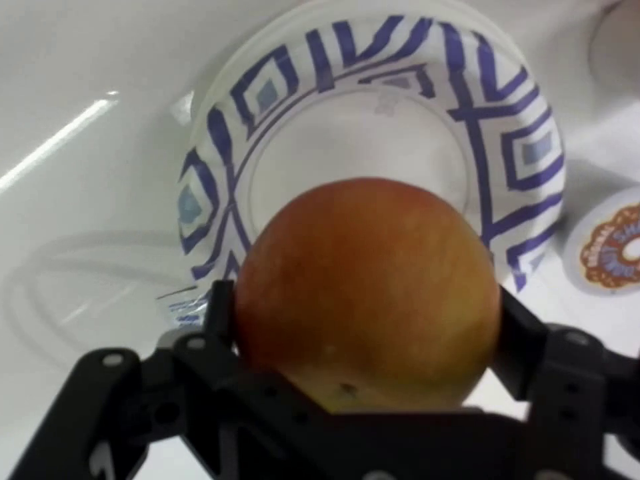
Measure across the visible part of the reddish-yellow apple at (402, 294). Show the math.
Real span ≈ 7.1 cm
Edge pixels: (236, 294), (499, 294)
Apparent span = 499 − 236 = 263 px
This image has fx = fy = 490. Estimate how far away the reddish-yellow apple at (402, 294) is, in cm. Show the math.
Distance = focal length × real span ÷ apparent span = 490 × 7.1 ÷ 263 = 13.2 cm
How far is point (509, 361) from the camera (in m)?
0.135
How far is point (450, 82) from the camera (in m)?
0.183
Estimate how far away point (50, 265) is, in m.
0.241
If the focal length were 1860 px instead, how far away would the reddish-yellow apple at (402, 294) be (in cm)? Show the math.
Distance = focal length × real span ÷ apparent span = 1860 × 7.1 ÷ 263 = 50.2 cm
